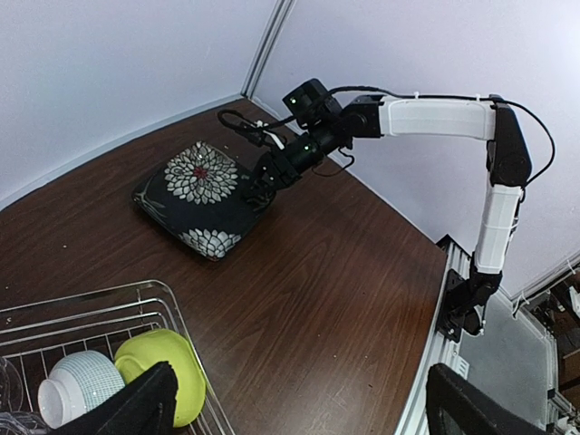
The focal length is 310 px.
> left shift needed to align gripper with the lime-green bowl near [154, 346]?
Yep
> To grab the rack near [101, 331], do I steer left or right?
Left
> Tell me how much farther the gripper must advance to line up with the lime-green bowl. [cm]
Roughly 12.3 centimeters
